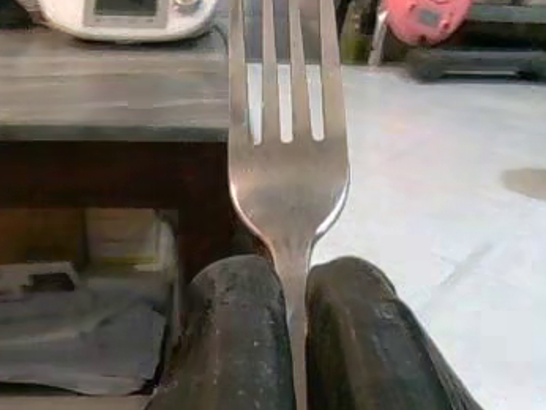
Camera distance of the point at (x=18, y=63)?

796 millimeters

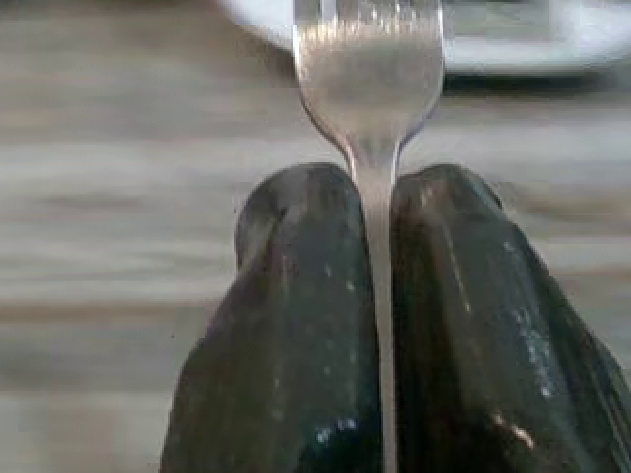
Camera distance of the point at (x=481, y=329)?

66 millimeters

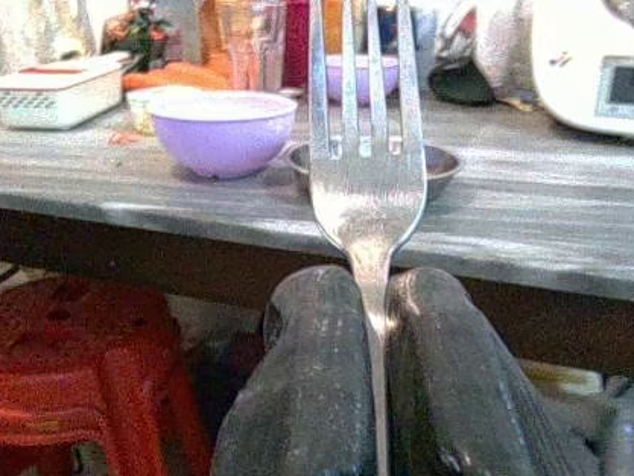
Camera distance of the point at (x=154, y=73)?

938 millimeters

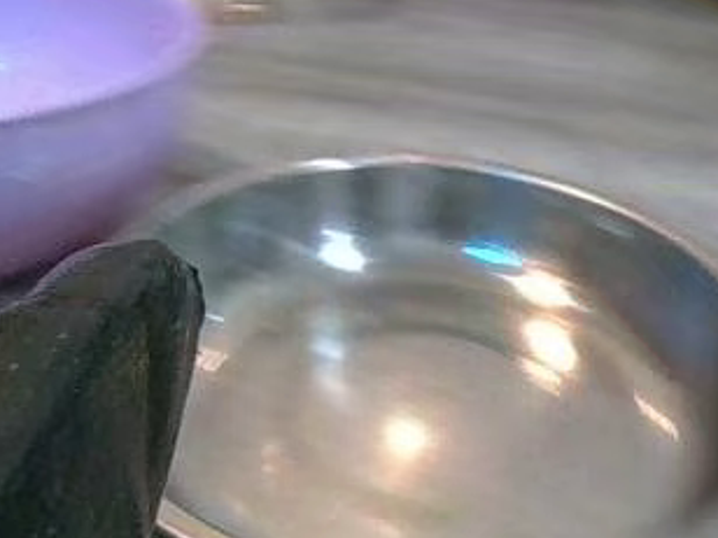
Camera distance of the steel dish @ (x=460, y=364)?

230 millimeters

